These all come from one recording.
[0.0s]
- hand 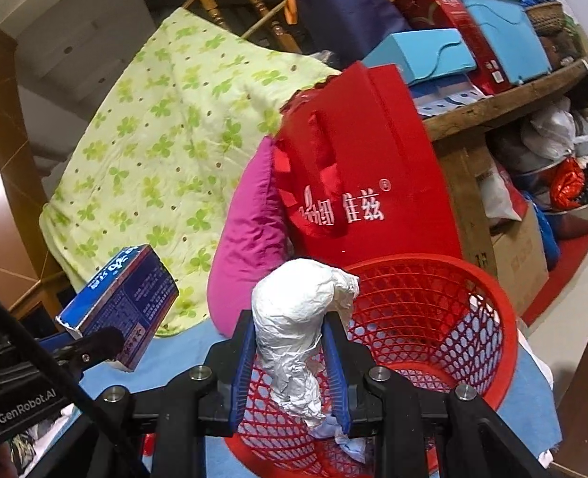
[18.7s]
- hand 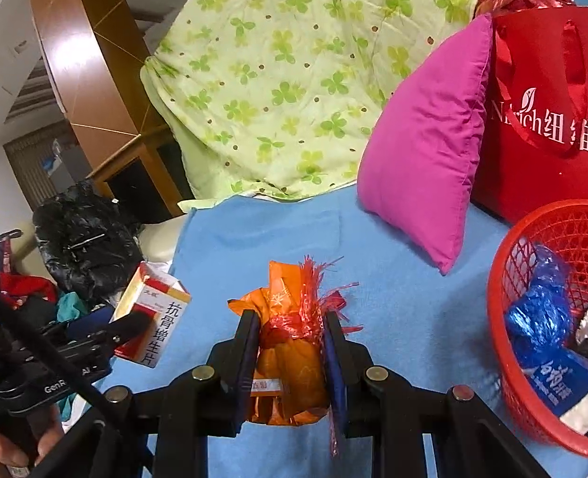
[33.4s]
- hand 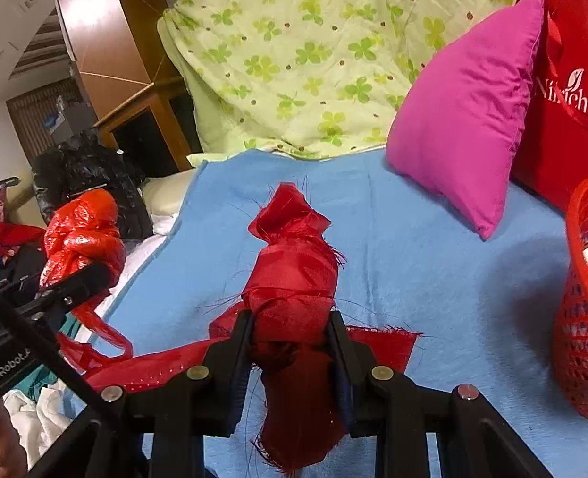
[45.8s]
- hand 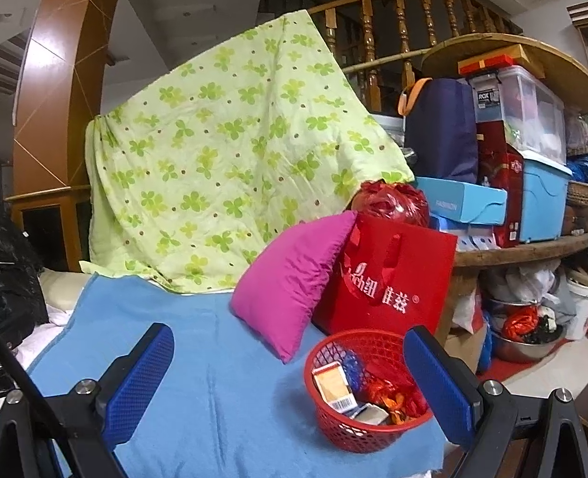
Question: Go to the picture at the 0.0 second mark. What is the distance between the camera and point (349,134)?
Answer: Point (349,134) sits about 314 mm away.

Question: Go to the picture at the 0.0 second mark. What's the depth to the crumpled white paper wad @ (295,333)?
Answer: Depth: 114 mm.

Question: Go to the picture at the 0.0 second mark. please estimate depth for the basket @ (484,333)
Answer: About 189 mm from the camera.

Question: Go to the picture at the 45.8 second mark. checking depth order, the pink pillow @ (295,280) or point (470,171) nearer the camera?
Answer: Going with the pink pillow @ (295,280).

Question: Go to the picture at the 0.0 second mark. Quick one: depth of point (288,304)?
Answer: Approximately 112 mm.

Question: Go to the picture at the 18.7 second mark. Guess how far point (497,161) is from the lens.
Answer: Estimated at 369 mm.

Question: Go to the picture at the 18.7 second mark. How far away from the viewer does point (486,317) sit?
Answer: Approximately 291 mm.

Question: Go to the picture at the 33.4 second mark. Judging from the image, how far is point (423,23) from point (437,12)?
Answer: About 69 mm apart.

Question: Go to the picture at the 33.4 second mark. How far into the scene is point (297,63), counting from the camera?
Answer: The depth is 928 mm.

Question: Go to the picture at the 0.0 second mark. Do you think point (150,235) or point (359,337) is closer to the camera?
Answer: The closer one is point (359,337).

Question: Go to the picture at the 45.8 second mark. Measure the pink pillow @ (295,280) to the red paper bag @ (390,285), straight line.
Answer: Just about 227 mm.

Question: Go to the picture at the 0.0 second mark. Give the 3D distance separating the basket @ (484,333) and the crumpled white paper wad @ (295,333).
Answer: ~176 mm

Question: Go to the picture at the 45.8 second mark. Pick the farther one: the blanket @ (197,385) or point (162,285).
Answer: Probably point (162,285).

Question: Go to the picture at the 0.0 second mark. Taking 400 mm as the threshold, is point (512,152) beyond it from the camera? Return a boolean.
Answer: True

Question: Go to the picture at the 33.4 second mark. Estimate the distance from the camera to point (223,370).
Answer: Roughly 79 mm.

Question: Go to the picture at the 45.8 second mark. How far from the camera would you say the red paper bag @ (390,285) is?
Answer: It's about 577 mm away.

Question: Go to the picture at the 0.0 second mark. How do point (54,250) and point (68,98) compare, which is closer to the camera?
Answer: I'd say point (54,250).

